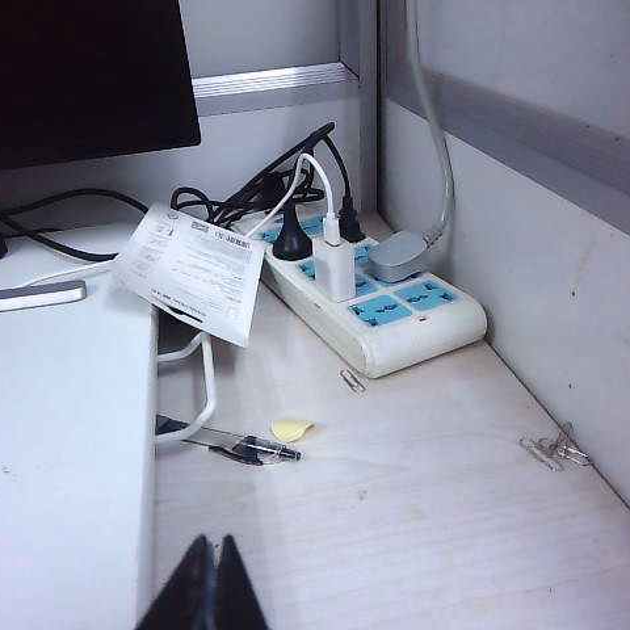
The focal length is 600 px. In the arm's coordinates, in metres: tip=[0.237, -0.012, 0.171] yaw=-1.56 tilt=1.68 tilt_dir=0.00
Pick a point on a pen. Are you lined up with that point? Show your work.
Pen: pixel (238, 448)
Where the gripper would land if it went straight down: below the picture
Offset right in the picture ≈ -0.034 m
Offset up in the picture ≈ 0.228 m
Picture right, in the arm's axes = (cos(yaw), sin(yaw)) = (cos(-1.56), sin(-1.56)) = (0.011, -1.000)
Picture up, in the arm's axes = (-sin(yaw), cos(yaw)) = (1.000, 0.011)
Move = offset right × picture right + offset up × picture up = -0.034 × (0.011, -1.000) + 0.228 × (1.000, 0.011) = (0.228, 0.037) m
Target = tip + move = (0.237, -0.012) + (0.228, 0.037) = (0.465, 0.025) m
Length of the move = √(0.228² + 0.037²) = 0.231 m
Lined up (within 0.02 m)? 0.231 ≥ 0.02, so no
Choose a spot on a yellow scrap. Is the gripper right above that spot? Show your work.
Yellow scrap: pixel (292, 428)
Where the gripper would land if it went straight down: below the picture
Offset right in the picture ≈ 0.001 m
Offset up in the picture ≈ 0.246 m
Picture right, in the arm's axes = (cos(yaw), sin(yaw)) = (cos(-1.56), sin(-1.56)) = (0.011, -1.000)
Picture up, in the arm's axes = (-sin(yaw), cos(yaw)) = (1.000, 0.011)
Move = offset right × picture right + offset up × picture up = 0.001 × (0.011, -1.000) + 0.246 × (1.000, 0.011) = (0.246, 0.002) m
Target = tip + move = (0.237, -0.012) + (0.246, 0.002) = (0.483, -0.010) m
Length of the move = √(0.246² + 0.002²) = 0.246 m
Lined up (within 0.02 m)? 0.246 ≥ 0.02, so no
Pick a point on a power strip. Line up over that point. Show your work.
Power strip: pixel (369, 295)
Where the gripper would land if it went straight down: below the picture
Offset right in the picture ≈ 0.065 m
Offset up in the picture ≈ 0.350 m
Picture right, in the arm's axes = (cos(yaw), sin(yaw)) = (cos(-1.56), sin(-1.56)) = (0.011, -1.000)
Picture up, in the arm's axes = (-sin(yaw), cos(yaw)) = (1.000, 0.011)
Move = offset right × picture right + offset up × picture up = 0.065 × (0.011, -1.000) + 0.350 × (1.000, 0.011) = (0.351, -0.061) m
Target = tip + move = (0.237, -0.012) + (0.351, -0.061) = (0.588, -0.073) m
Length of the move = √(0.351² + (-0.061)²) = 0.356 m
Lined up before the move (within 0.02 m)? 0.356 ≥ 0.02, so no
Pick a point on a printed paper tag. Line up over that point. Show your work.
Printed paper tag: pixel (192, 276)
Where the gripper would land if it went straight down: below the picture
Offset right in the picture ≈ -0.069 m
Offset up in the picture ≈ 0.353 m
Picture right, in the arm's axes = (cos(yaw), sin(yaw)) = (cos(-1.56), sin(-1.56)) = (0.011, -1.000)
Picture up, in the arm's axes = (-sin(yaw), cos(yaw)) = (1.000, 0.011)
Move = offset right × picture right + offset up × picture up = -0.069 × (0.011, -1.000) + 0.353 × (1.000, 0.011) = (0.352, 0.073) m
Target = tip + move = (0.237, -0.012) + (0.352, 0.073) = (0.589, 0.061) m
Length of the move = √(0.352² + 0.073²) = 0.359 m
Lined up before the move (within 0.02 m)? 0.359 ≥ 0.02, so no
